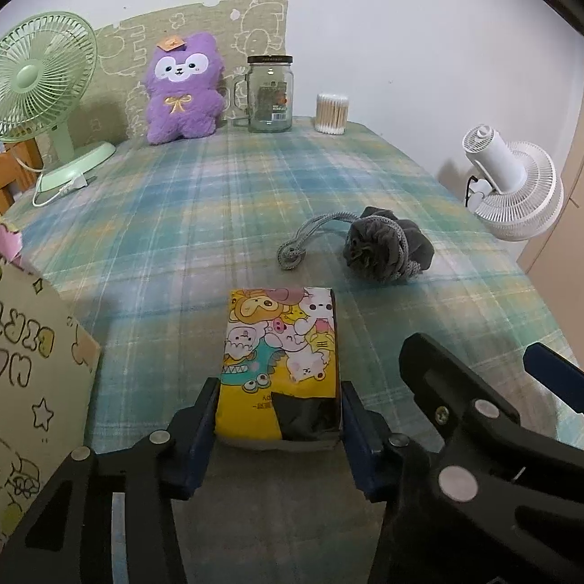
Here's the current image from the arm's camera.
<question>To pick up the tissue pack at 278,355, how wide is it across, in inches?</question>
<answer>Around 1.8 inches.</answer>
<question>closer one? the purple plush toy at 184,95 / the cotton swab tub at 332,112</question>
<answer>The purple plush toy.</answer>
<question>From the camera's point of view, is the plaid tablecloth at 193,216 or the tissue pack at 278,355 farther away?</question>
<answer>The plaid tablecloth.</answer>
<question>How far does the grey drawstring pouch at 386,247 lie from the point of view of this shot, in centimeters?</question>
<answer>Around 14.4 centimeters.</answer>
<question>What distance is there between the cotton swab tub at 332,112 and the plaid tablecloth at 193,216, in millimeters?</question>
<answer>Around 336 millimeters.</answer>
